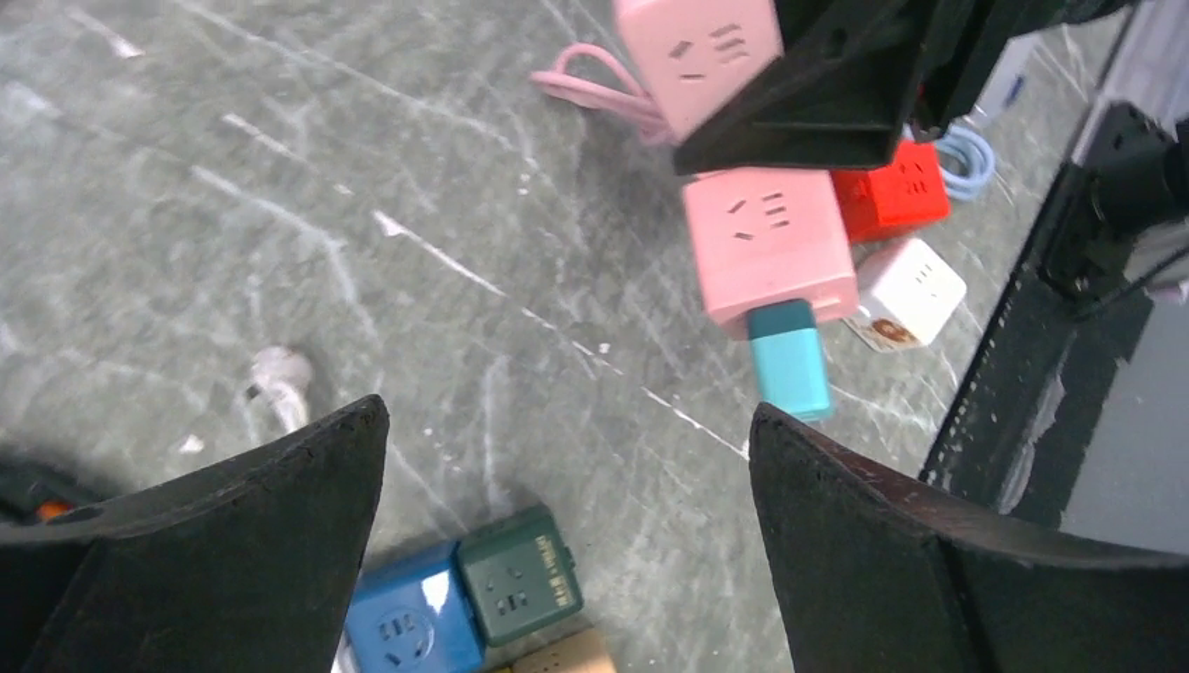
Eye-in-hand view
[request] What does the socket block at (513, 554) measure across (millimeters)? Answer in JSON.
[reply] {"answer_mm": 57}
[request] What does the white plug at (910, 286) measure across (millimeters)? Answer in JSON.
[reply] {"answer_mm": 74}
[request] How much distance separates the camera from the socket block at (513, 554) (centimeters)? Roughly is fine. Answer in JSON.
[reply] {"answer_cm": 33}
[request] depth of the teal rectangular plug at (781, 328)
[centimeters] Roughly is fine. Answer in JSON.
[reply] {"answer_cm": 24}
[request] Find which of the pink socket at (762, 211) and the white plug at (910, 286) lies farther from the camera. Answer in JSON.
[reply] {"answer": "white plug"}
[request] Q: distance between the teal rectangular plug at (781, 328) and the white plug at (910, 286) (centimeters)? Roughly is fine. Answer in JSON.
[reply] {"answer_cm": 22}
